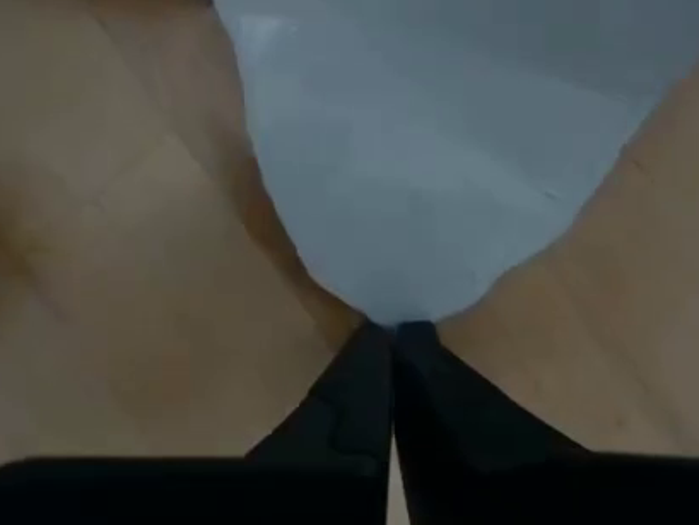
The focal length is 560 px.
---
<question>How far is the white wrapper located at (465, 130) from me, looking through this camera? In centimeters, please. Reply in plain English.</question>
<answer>The white wrapper located at (465, 130) lies at roughly 10.5 centimeters from the camera.</answer>
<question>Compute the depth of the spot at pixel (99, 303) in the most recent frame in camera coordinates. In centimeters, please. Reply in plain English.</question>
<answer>Along the camera's viewing axis, the spot at pixel (99, 303) in the most recent frame is 9.8 centimeters out.</answer>
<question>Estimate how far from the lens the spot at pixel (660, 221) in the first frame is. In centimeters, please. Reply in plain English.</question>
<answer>The spot at pixel (660, 221) in the first frame appears at a camera distance of 10.3 centimeters.</answer>
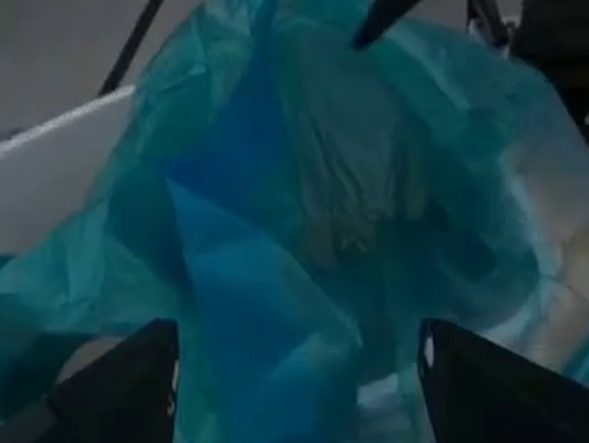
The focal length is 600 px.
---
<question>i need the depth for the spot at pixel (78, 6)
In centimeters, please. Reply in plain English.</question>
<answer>By my estimate, the spot at pixel (78, 6) is 247.4 centimeters from the camera.</answer>
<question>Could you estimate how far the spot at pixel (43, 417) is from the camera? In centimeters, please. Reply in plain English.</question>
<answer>From where the picture was taken, the spot at pixel (43, 417) is about 6.6 centimeters away.</answer>
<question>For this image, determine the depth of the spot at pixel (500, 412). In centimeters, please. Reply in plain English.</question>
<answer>The spot at pixel (500, 412) appears at a camera distance of 8.1 centimeters.</answer>
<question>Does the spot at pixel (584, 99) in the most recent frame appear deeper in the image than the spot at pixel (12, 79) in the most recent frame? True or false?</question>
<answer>false</answer>
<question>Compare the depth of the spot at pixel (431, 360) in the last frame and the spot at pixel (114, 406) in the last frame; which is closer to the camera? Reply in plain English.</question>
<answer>Looking at the spot at pixel (431, 360) in the last frame and the spot at pixel (114, 406) in the last frame, what sits nearer the lens is the spot at pixel (114, 406) in the last frame.</answer>
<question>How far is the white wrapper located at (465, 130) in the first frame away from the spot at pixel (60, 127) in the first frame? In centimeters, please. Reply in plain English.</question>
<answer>The segment joining the white wrapper located at (465, 130) in the first frame and the spot at pixel (60, 127) in the first frame has a length of 7.3 centimeters.</answer>
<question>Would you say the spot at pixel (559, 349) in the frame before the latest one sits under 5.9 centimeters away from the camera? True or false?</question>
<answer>false</answer>
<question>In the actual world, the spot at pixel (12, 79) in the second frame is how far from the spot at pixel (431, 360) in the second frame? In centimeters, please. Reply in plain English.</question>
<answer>Measured in 3D, the distance from the spot at pixel (12, 79) in the second frame to the spot at pixel (431, 360) in the second frame is 250.2 centimeters.</answer>
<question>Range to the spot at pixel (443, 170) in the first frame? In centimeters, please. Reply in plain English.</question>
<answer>By my estimate, the spot at pixel (443, 170) in the first frame is 10.6 centimeters from the camera.</answer>
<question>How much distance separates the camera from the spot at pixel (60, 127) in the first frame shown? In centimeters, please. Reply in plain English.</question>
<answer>The spot at pixel (60, 127) in the first frame shown appears at a camera distance of 9.2 centimeters.</answer>
